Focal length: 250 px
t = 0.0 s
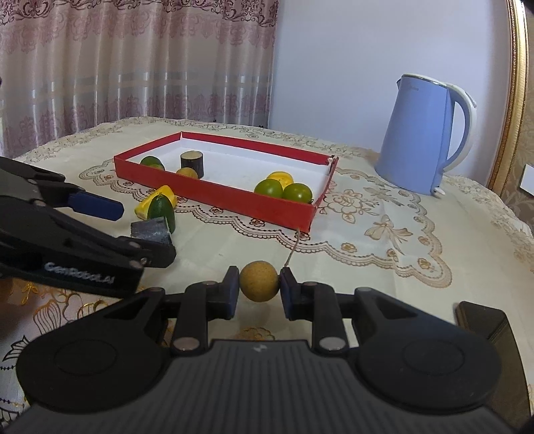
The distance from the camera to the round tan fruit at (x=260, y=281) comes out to 13 cm.
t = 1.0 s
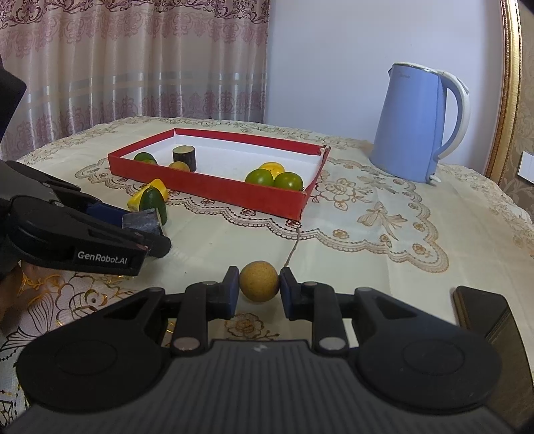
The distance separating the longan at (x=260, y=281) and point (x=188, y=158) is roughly 27 cm.
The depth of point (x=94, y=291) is 16 cm.
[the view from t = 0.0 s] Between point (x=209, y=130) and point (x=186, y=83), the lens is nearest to point (x=209, y=130).
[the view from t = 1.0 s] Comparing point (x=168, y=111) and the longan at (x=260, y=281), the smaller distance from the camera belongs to the longan at (x=260, y=281).
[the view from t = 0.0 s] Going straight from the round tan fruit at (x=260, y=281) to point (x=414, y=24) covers 121 cm.
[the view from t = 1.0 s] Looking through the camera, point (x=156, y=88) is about 101 cm away.
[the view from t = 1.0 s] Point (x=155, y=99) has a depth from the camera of 104 cm.
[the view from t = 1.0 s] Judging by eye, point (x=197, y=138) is 48 cm from the camera.
